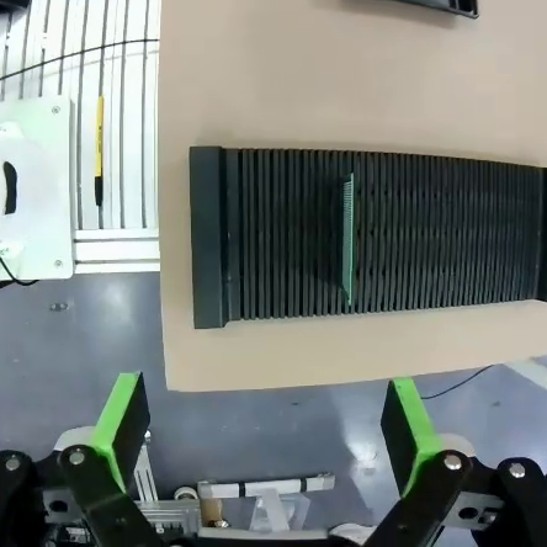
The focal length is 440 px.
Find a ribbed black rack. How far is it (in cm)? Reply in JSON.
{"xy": [453, 232], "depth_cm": 48.2}
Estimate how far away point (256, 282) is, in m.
0.455
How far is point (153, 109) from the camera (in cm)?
56.1
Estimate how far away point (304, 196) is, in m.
0.448
